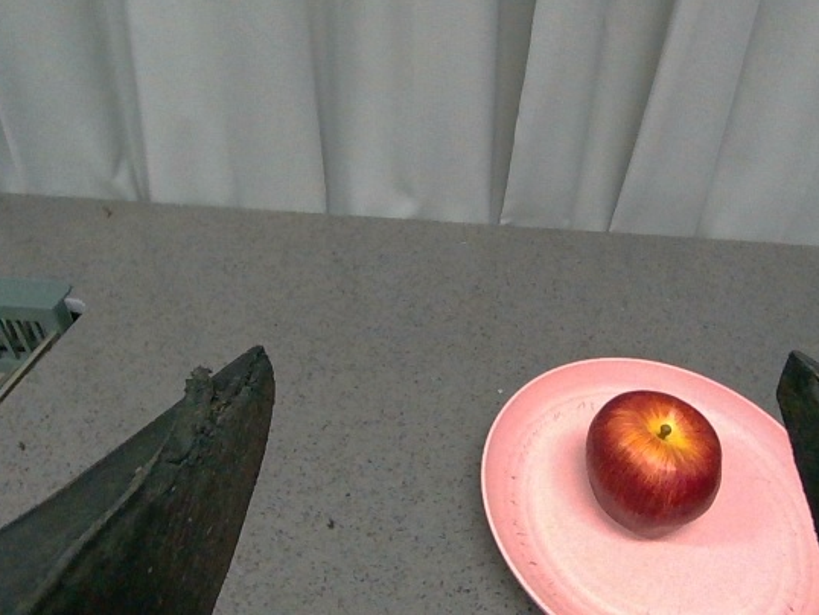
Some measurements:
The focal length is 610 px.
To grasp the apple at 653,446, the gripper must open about 3 inches.
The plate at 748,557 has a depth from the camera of 14 inches.
